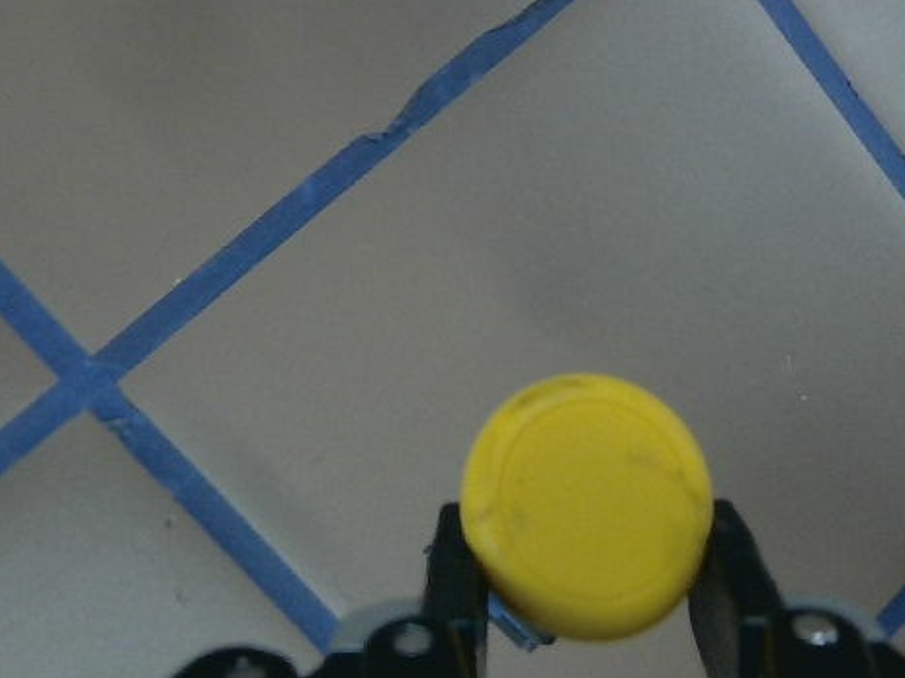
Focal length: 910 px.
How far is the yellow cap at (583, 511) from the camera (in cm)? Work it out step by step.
Physical size ≈ 4.1 cm
Endpoints: (550, 632), (619, 382)
Size in the image = √((619 - 550)² + (632 - 382)²) = 259 px
Distance from the camera = focal length · physical size / size in the image = 910 · 4.1 / 259 = 14.4 cm
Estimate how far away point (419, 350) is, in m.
0.276
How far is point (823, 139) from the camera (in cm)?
30.7
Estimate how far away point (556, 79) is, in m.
0.284
